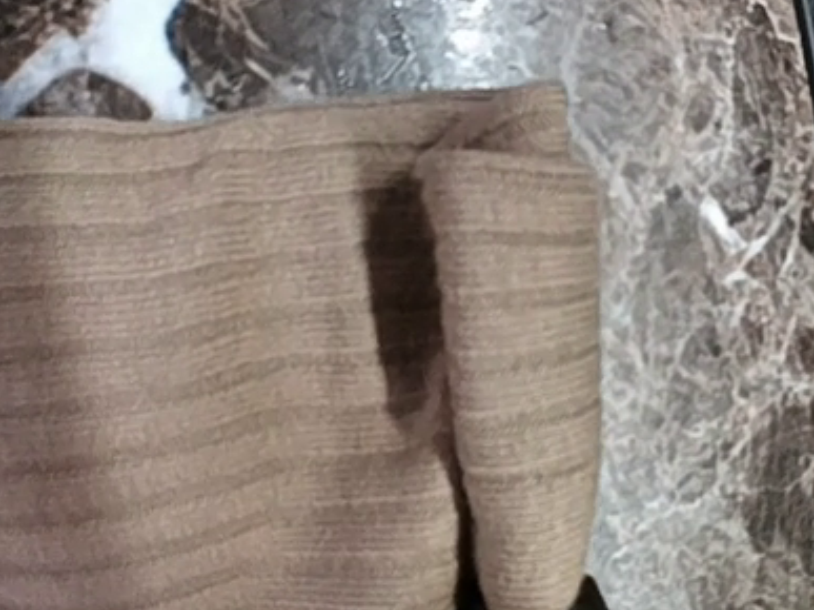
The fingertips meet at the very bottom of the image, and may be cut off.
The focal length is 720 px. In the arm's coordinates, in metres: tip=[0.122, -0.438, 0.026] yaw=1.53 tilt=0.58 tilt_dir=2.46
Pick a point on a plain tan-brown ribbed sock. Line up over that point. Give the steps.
Plain tan-brown ribbed sock: at (205, 383)
Where the gripper would land: (498, 563)
Error right in the image ≈ -0.040 m
Error up in the image ≈ 0.033 m
Image right, in the arm's axes = (cos(yaw), sin(yaw)) = (cos(1.53), sin(1.53)) = (0.041, 0.999)
Image up, in the arm's axes = (-sin(yaw), cos(yaw)) = (-0.999, 0.041)
Move = error right · image right + error up · image up = -0.040 · (0.041, 0.999) + 0.033 · (-0.999, 0.041) = (-0.035, -0.039) m
Goal = tip + move = (0.122, -0.438) + (-0.035, -0.039) = (0.087, -0.477) m
Length of the move = √((-0.035)² + (-0.039)²) = 0.052 m
Lined up before the move (within 0.02 m)? 0.052 ≥ 0.02, so no
